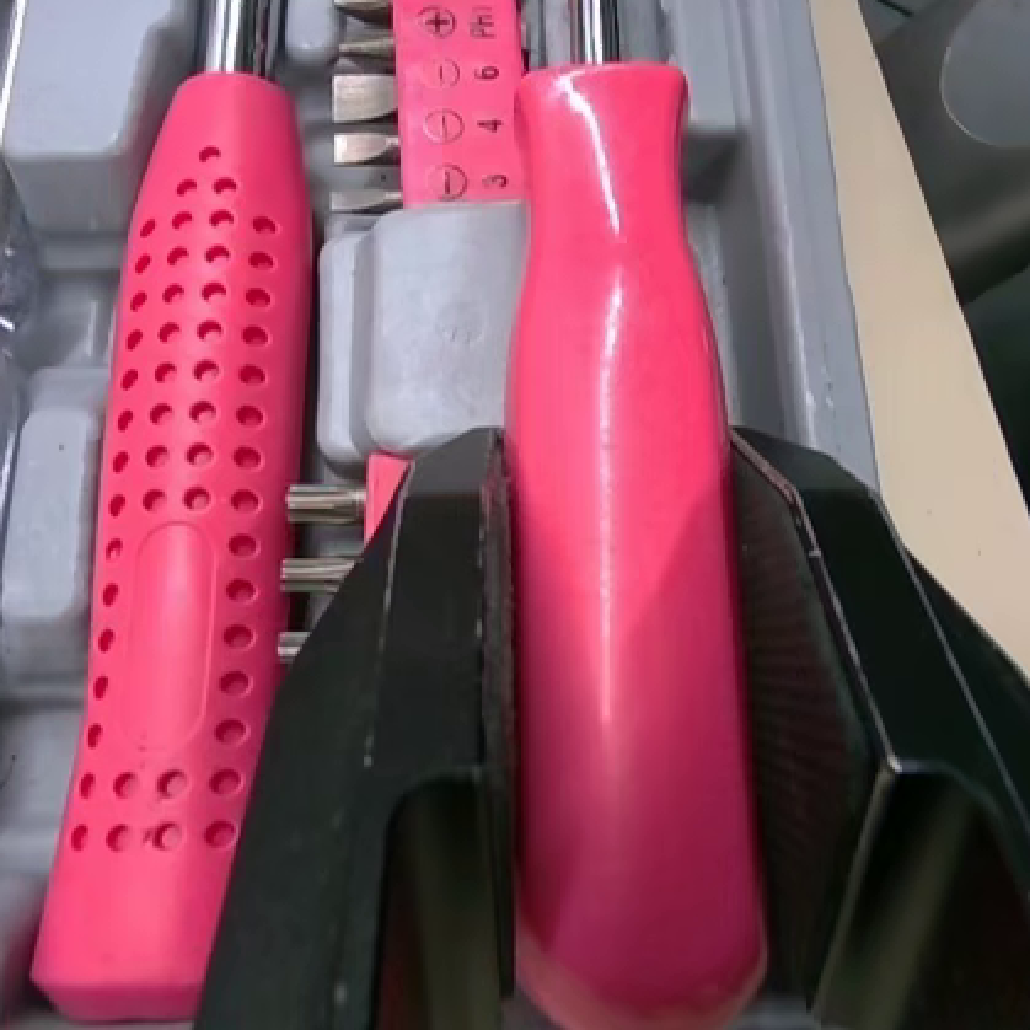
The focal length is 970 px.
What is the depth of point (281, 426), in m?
0.103
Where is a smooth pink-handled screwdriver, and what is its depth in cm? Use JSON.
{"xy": [620, 539], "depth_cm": 8.2}
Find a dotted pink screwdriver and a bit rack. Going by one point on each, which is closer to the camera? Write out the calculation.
Dotted pink screwdriver: at (185, 465), depth: about 9.7 cm
Bit rack: at (431, 40), depth: about 12.0 cm
Depths: 9.7 < 12.0
Closer to the camera: dotted pink screwdriver
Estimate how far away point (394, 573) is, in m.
0.069
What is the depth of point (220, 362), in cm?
10.2
